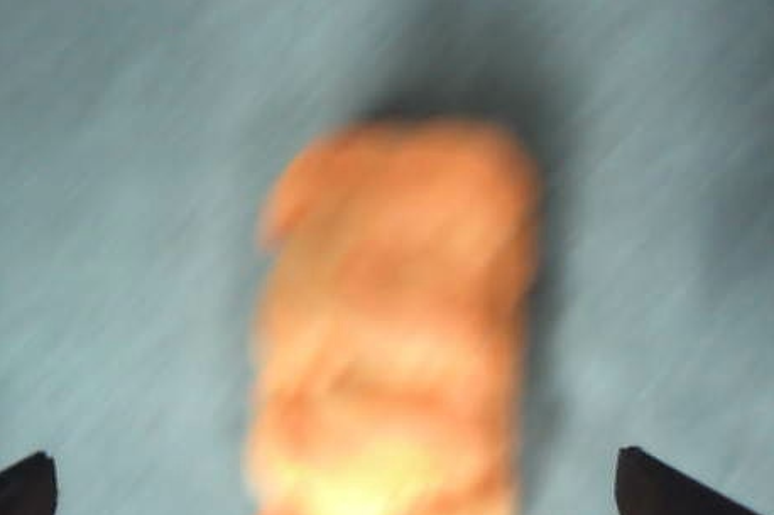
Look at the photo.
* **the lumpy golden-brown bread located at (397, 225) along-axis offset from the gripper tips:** 0.03 m
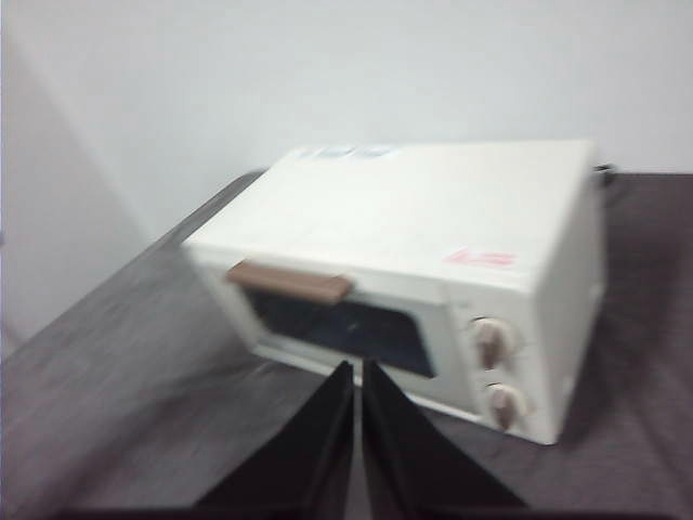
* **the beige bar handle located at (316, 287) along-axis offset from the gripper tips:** 0.26 m
